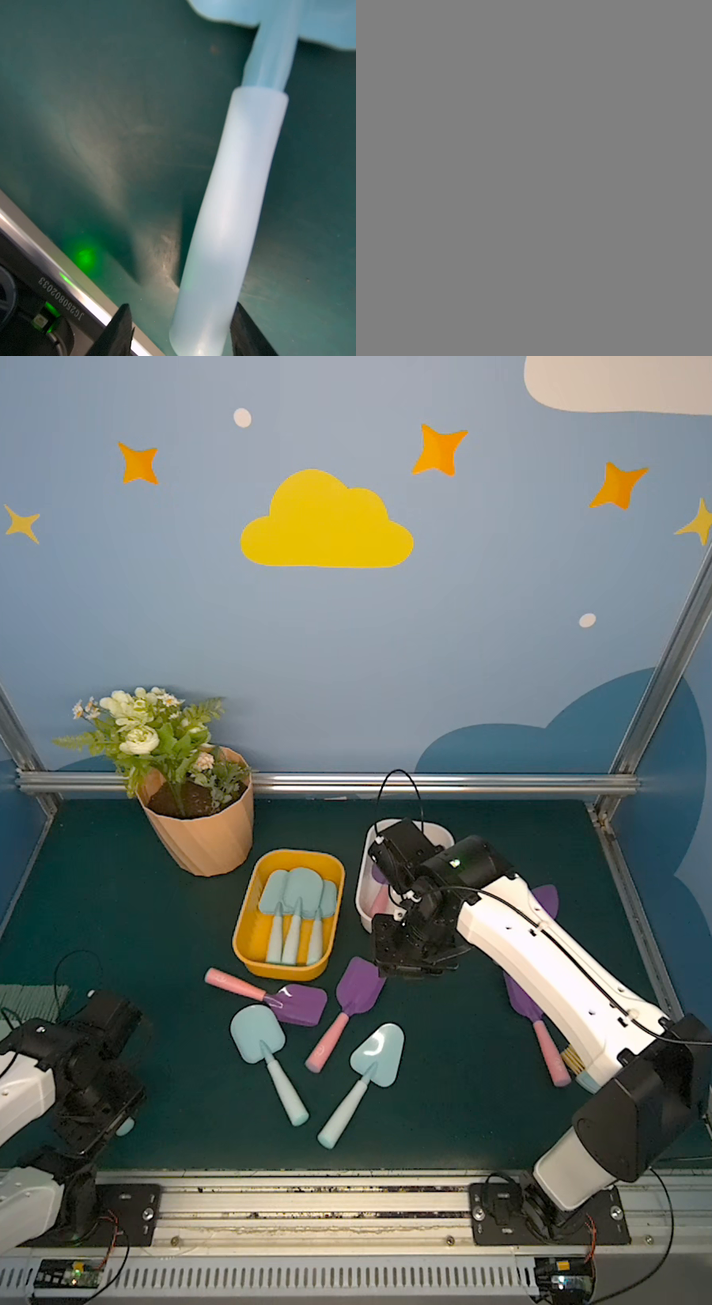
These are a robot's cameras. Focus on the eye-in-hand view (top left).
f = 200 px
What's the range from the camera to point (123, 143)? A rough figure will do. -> 8 centimeters
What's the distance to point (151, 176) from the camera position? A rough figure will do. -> 9 centimeters
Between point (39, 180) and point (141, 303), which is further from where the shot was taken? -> Point (141, 303)
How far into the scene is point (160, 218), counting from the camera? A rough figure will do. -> 9 centimeters
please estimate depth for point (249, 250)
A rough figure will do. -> 7 centimeters
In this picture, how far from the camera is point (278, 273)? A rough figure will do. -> 10 centimeters
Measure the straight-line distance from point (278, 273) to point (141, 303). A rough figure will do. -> 8 centimeters
